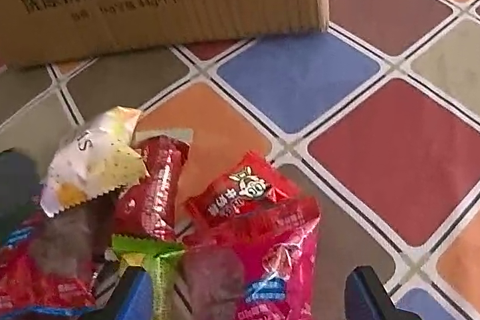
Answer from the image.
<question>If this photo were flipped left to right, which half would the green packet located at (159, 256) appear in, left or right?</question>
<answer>Right.</answer>
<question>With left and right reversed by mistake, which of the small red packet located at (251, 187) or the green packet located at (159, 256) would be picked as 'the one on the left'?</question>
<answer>The small red packet.</answer>
